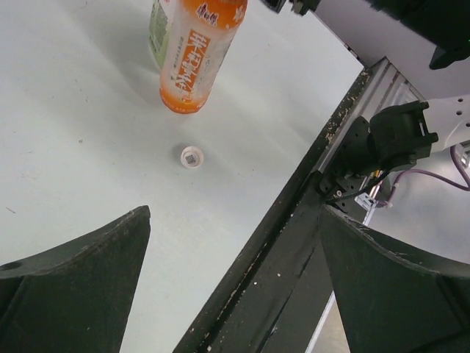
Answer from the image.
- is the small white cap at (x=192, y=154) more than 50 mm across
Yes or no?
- no
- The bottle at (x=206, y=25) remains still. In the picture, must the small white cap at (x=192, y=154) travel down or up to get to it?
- up
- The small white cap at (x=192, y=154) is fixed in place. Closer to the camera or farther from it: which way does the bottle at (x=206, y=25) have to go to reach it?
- farther
